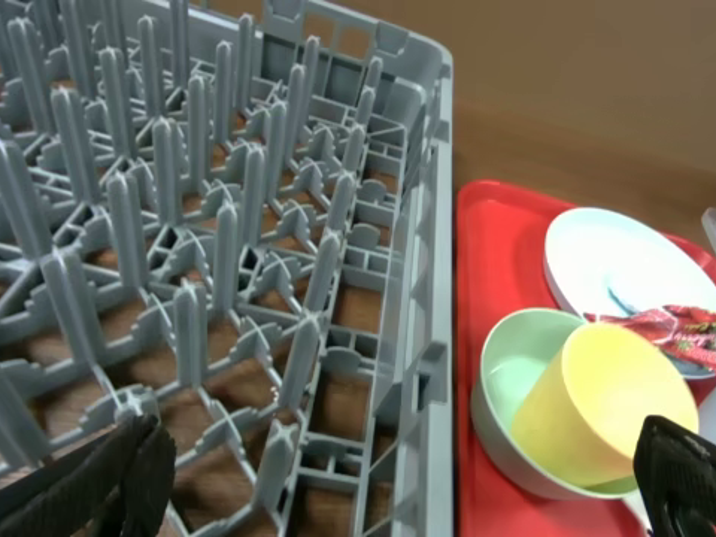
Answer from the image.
Measured from the camera, the spot at column 704, row 481 is 2.7 in away.
Going straight from the spot at column 710, row 117 to the spot at column 260, row 38 covers 21.8 in.
The camera is separated from the spot at column 173, row 76 by 16.7 in.
The distance from the camera to the spot at column 260, row 38 is 17.1 in.
